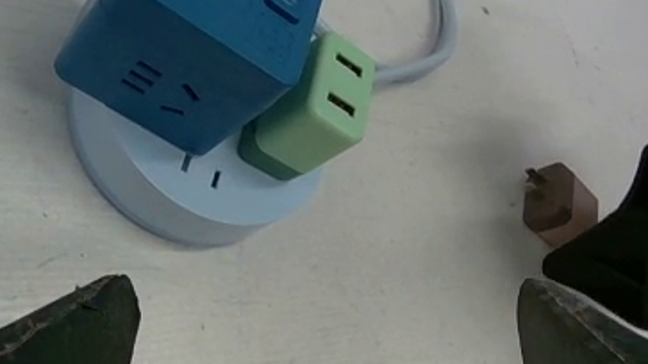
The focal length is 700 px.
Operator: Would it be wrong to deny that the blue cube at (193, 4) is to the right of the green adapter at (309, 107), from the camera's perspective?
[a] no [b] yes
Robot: a
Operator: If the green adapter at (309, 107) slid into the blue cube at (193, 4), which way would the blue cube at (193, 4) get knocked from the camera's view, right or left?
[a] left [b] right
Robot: a
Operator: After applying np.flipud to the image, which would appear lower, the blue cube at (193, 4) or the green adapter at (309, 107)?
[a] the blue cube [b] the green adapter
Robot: a
